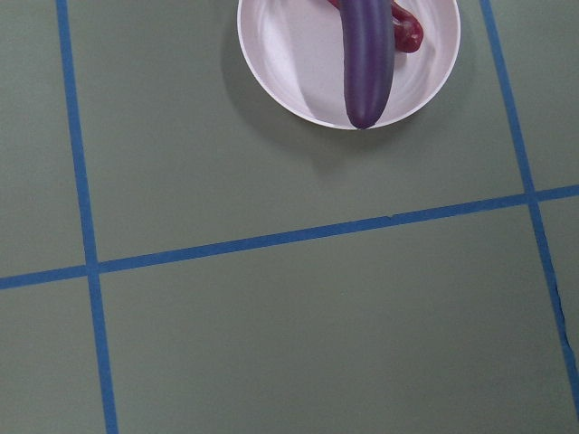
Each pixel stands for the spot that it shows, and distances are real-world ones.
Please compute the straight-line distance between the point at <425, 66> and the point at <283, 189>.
roughly 17.6 cm
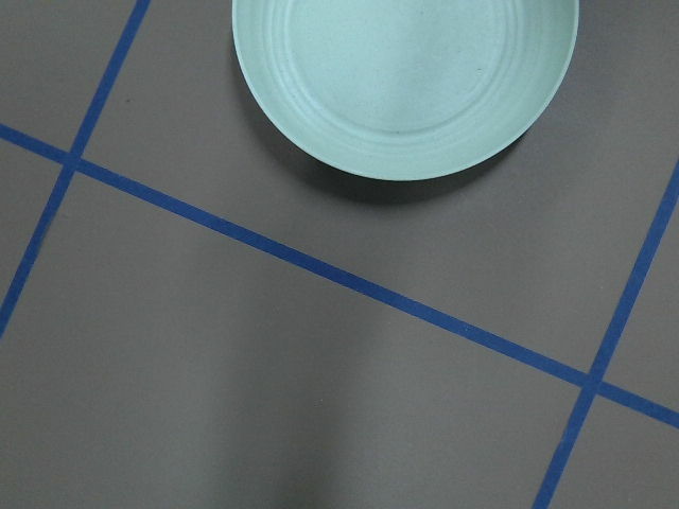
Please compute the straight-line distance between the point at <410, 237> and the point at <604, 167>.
roughly 14.3 cm
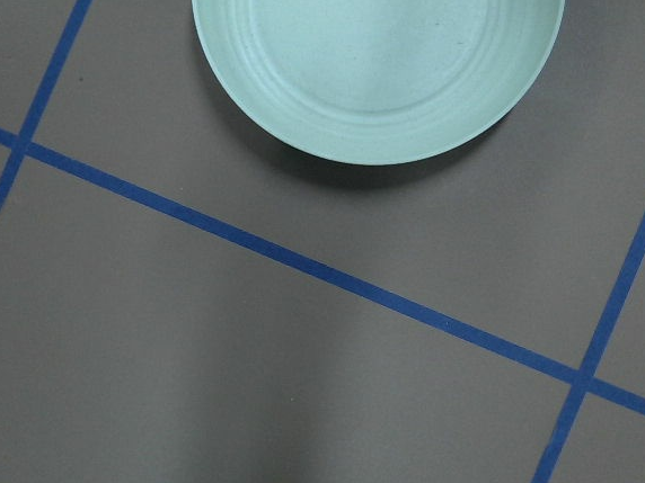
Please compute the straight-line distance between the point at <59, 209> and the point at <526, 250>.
roughly 31.2 cm
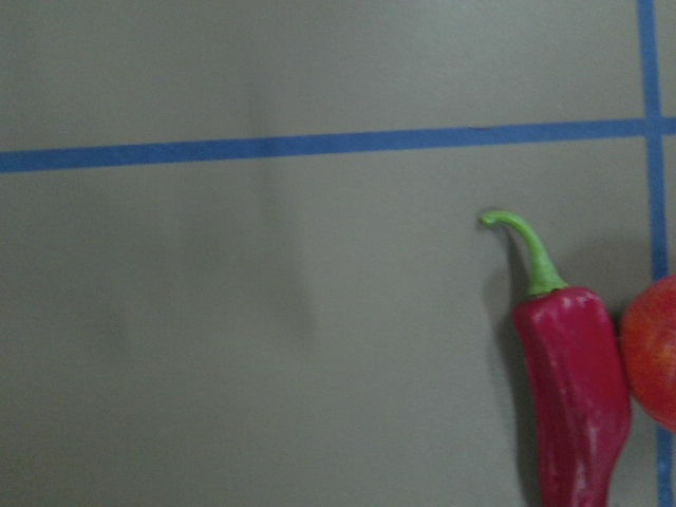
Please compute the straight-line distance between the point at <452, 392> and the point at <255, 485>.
roughly 11.0 cm
